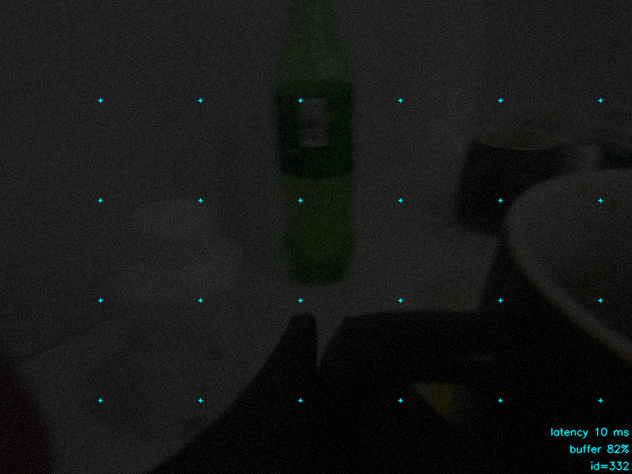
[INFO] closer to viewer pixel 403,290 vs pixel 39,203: Pixel 39,203.
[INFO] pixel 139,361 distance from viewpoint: 236 mm.
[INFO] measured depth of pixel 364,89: 525 mm.
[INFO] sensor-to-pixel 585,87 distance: 681 mm.
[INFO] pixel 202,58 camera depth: 362 mm.
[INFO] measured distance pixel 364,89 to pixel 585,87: 360 mm.
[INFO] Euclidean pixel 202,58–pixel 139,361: 226 mm.
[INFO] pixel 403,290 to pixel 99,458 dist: 229 mm.
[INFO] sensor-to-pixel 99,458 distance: 251 mm.
